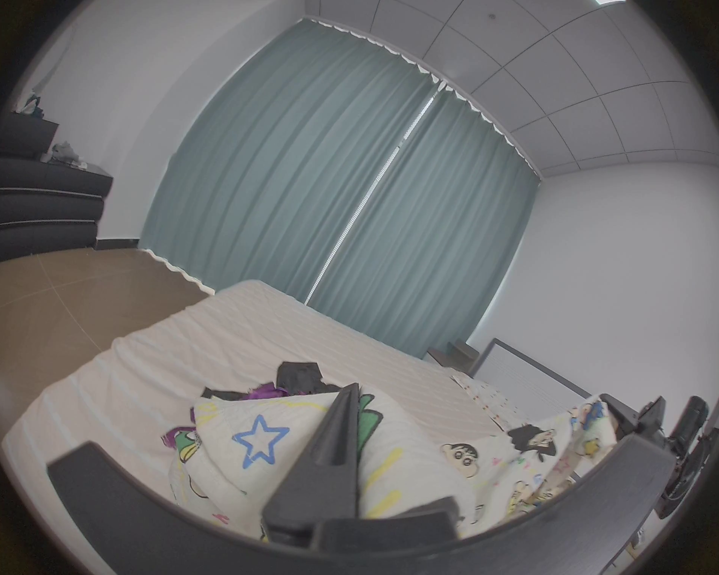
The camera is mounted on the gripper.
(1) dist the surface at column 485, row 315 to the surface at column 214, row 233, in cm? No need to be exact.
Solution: As the crow flies, the surface at column 485, row 315 to the surface at column 214, row 233 is 261 centimetres.
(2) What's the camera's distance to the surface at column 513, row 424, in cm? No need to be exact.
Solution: The surface at column 513, row 424 appears at a camera distance of 76 centimetres.
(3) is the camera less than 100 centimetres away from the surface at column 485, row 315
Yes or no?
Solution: no
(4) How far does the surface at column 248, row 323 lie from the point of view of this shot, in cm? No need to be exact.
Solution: Seen from the camera, the surface at column 248, row 323 lies at a depth of 65 centimetres.
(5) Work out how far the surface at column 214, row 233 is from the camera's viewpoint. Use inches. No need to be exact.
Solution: The estimated depth of the surface at column 214, row 233 from the camera is 50 inches.
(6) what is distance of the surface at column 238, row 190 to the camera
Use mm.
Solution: The surface at column 238, row 190 appears at a camera distance of 1253 millimetres.
